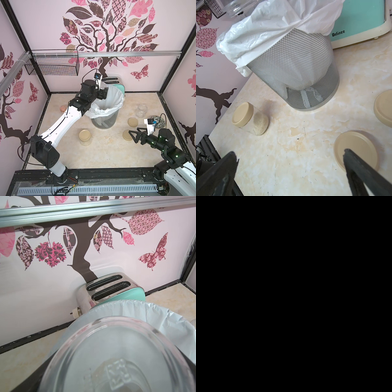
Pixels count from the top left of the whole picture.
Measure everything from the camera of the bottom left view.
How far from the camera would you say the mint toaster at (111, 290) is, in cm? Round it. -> About 39 centimeters.
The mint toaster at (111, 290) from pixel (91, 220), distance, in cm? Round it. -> About 22 centimeters.
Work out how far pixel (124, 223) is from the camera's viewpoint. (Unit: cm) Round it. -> About 39 centimeters.
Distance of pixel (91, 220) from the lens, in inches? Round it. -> About 14 inches.
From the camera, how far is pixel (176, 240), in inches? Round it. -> About 20 inches.
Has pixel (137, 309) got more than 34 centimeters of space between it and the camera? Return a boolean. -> False
